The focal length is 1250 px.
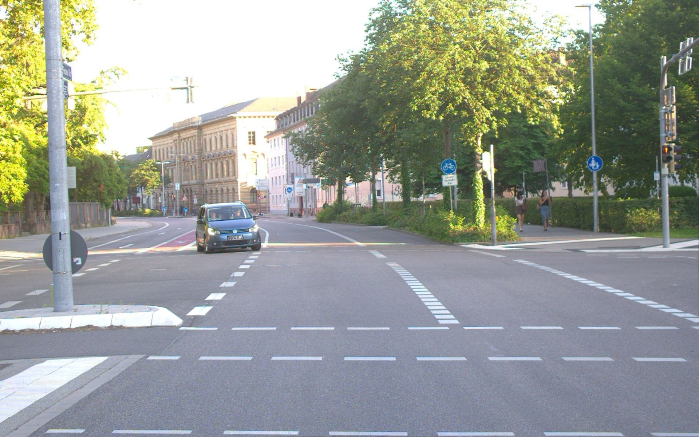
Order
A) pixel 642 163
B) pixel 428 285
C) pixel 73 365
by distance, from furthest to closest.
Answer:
pixel 642 163, pixel 428 285, pixel 73 365

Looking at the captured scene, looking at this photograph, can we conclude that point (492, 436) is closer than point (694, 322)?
Yes

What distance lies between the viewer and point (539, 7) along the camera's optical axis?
139 ft

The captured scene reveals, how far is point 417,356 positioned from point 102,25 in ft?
95.8

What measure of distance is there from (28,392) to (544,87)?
42.2 metres

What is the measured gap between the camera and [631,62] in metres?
47.2

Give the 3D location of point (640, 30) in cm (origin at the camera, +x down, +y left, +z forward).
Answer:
(-711, -1146, 4868)

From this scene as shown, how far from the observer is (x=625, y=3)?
54534 millimetres

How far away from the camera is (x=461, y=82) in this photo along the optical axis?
41.2 metres

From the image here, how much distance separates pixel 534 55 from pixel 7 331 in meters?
28.9

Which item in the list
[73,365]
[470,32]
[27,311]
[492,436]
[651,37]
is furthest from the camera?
[651,37]

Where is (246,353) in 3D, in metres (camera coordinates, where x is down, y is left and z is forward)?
(1.42, 1.03, 12.72)

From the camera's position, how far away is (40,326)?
15512 millimetres

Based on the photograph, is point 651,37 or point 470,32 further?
point 651,37

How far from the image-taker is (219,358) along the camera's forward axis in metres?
12.4

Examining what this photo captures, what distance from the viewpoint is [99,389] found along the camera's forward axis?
33.7 ft

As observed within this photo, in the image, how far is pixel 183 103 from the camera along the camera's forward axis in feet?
137

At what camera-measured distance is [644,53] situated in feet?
154

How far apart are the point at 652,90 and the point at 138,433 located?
1554 inches

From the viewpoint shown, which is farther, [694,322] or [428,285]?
[428,285]

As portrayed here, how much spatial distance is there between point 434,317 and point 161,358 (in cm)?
543

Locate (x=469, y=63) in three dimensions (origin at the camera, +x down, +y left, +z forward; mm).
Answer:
(-5103, -4166, 42506)

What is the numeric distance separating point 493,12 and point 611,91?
6.72m
